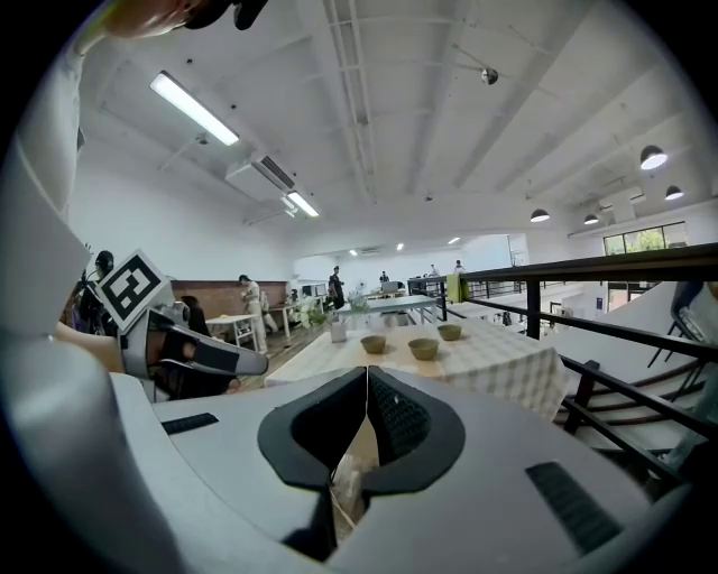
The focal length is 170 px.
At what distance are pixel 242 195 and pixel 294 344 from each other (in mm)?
3160

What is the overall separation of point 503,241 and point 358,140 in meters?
5.141

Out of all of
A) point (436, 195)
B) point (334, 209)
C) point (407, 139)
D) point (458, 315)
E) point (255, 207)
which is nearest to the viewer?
point (458, 315)

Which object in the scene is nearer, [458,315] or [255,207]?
[458,315]

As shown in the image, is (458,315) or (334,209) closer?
(458,315)

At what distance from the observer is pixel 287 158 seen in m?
2.386

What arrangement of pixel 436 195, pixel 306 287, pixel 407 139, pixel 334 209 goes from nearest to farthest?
pixel 407 139, pixel 436 195, pixel 334 209, pixel 306 287

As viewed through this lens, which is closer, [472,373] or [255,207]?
[472,373]

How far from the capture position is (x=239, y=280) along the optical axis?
2890 mm

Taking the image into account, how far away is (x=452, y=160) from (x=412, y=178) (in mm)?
1028

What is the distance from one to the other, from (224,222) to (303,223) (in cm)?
237.3

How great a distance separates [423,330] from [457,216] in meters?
4.409

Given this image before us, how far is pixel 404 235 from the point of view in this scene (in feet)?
14.460

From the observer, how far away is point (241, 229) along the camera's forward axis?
3.071 m

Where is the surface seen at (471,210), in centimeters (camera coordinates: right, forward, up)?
(286.2, 396.3, 210.0)

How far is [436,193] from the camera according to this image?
13.280 feet

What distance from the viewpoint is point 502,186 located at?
11.623 ft

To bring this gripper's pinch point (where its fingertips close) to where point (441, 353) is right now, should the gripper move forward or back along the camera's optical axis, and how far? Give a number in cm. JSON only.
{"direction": "forward", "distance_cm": 44.7}

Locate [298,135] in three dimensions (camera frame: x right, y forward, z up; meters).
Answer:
(-1.030, 1.959, 2.314)

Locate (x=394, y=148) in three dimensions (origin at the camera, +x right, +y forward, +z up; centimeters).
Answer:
(51.2, 261.9, 258.4)

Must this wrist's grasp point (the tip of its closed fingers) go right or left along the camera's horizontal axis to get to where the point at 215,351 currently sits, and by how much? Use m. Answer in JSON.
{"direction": "left", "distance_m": 0.137}

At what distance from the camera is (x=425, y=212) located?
4229 mm

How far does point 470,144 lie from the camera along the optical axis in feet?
7.936

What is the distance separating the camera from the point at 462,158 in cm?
285.3

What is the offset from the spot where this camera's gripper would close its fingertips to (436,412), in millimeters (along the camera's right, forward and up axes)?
(37, -47, 0)

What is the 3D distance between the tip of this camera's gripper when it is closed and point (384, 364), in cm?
48.5

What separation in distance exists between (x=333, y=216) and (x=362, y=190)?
1.302 m
